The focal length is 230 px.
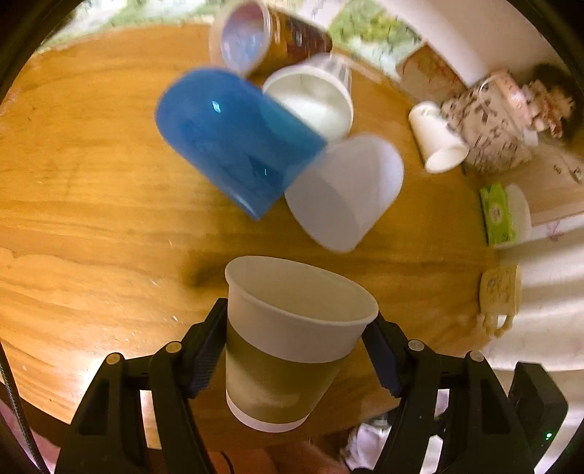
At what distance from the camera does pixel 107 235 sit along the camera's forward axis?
11.5 centimetres

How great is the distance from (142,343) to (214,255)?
82 millimetres

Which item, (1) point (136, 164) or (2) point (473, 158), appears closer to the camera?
(1) point (136, 164)

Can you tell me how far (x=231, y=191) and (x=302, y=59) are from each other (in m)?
0.16

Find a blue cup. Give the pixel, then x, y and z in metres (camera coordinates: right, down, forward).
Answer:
(234, 142), at (-0.031, -0.053, 0.107)

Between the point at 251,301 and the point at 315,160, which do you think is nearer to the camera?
the point at 251,301

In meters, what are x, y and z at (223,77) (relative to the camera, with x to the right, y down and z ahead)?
(-0.042, -0.102, 0.104)

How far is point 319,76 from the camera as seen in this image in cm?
12.1

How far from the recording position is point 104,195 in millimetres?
116

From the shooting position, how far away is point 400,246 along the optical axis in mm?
217

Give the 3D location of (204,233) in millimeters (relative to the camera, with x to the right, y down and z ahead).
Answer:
(-60, -7, 144)

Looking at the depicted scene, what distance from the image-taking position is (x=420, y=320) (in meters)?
0.22

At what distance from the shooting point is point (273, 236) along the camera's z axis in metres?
0.16

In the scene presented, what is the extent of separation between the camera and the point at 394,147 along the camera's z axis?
244 mm

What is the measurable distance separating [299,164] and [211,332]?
0.296 feet

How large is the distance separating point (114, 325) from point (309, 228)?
0.525ft

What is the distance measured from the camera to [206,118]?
0.10 meters

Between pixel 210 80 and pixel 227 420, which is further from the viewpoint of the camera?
pixel 227 420

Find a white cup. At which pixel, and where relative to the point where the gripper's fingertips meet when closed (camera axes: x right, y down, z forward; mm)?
[347, 193], offset (32, -64, -5)

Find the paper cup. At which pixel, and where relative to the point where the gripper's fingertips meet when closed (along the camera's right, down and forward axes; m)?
(288, 346), offset (-0.001, 0.001, -0.058)
